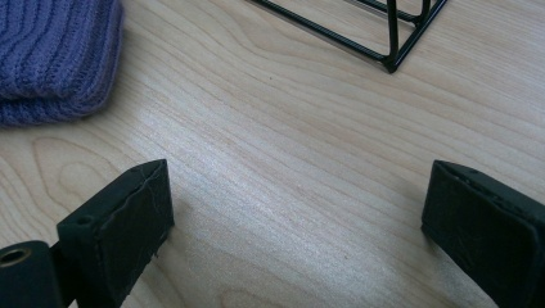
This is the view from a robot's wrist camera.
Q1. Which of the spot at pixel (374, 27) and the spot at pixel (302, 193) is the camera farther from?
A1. the spot at pixel (374, 27)

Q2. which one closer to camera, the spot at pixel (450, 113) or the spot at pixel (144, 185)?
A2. the spot at pixel (144, 185)

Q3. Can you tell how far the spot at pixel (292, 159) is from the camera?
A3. 108 mm

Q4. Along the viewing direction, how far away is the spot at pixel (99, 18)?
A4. 120 mm

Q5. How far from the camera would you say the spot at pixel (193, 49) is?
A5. 135 mm

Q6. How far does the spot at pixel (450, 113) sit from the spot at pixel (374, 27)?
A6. 57 mm

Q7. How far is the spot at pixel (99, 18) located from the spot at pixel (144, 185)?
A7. 94 mm

